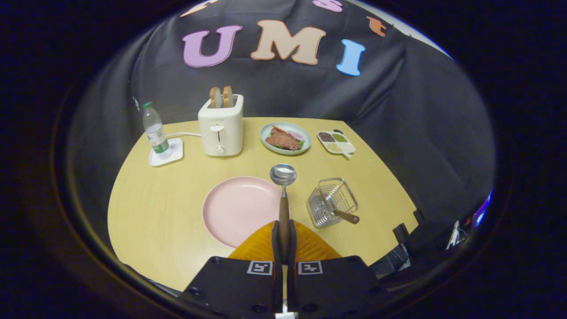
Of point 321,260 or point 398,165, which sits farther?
point 398,165

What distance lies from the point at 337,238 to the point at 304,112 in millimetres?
738

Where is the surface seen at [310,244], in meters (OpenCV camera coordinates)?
(0.018, 0.068, 0.093)

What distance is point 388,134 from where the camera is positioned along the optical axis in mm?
801

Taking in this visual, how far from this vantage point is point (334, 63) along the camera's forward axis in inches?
21.91

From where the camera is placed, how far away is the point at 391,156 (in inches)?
31.09

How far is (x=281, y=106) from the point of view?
730mm

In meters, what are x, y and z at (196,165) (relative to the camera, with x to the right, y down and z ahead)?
(-0.273, 0.001, 0.383)

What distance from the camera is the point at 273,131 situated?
0.550 m

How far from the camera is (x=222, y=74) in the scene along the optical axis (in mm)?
509

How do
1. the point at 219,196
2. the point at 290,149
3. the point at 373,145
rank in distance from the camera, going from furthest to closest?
the point at 373,145
the point at 290,149
the point at 219,196

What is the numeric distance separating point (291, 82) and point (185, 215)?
769 millimetres

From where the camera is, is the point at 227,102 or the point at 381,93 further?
the point at 381,93

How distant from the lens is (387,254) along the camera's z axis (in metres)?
0.257

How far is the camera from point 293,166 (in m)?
0.471

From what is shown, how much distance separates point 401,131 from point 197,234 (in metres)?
1.129

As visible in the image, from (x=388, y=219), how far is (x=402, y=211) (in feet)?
0.338

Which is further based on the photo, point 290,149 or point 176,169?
point 290,149

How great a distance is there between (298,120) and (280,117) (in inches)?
3.96

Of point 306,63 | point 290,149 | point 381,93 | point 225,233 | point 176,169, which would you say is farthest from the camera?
point 381,93

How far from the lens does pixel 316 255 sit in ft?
0.253

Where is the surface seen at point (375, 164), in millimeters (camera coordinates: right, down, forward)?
(408, -8, 579)

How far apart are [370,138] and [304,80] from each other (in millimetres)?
701
